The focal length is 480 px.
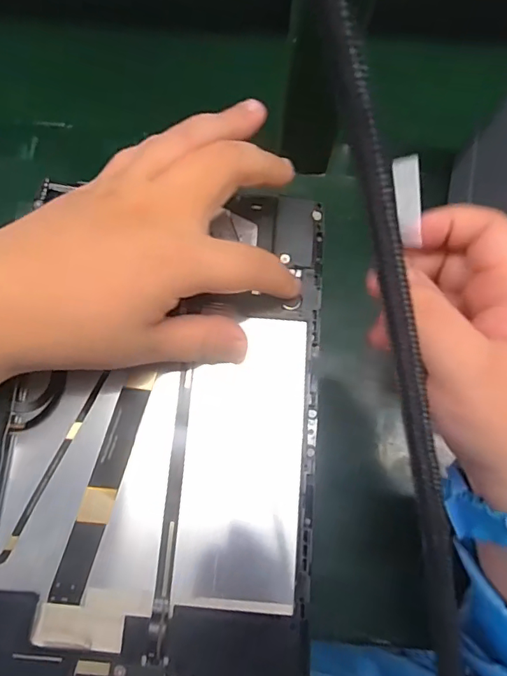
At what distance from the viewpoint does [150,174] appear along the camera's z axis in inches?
7.59

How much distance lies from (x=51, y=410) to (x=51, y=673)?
10.6cm

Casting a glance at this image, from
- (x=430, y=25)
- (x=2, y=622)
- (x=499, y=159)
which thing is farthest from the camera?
(x=430, y=25)

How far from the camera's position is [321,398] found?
39.6 cm

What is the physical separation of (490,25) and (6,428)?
4.930 ft

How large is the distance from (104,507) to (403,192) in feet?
0.613

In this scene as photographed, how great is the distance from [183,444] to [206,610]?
69 millimetres

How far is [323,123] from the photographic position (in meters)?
0.368

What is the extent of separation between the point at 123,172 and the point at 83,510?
0.145 metres

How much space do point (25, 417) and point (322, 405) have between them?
0.793 feet

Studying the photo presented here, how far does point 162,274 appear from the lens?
0.187m

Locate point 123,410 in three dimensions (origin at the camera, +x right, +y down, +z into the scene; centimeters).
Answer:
(-6.0, 3.3, 21.9)

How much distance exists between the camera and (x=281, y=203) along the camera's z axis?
0.820ft

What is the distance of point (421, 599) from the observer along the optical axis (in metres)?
0.336

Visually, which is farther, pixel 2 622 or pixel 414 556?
pixel 414 556

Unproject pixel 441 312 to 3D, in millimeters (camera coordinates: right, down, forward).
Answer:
(73, -10, 191)

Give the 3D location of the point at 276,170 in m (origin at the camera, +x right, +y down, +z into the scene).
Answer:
(0.010, -0.075, 0.218)

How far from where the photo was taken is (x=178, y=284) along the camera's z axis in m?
0.191

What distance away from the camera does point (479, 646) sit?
10.65 inches

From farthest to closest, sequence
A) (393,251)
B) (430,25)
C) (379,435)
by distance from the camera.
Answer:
(430,25) > (379,435) > (393,251)

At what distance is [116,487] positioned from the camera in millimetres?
210

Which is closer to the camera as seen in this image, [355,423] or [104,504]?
[104,504]

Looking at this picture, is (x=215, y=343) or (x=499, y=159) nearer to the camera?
(x=215, y=343)
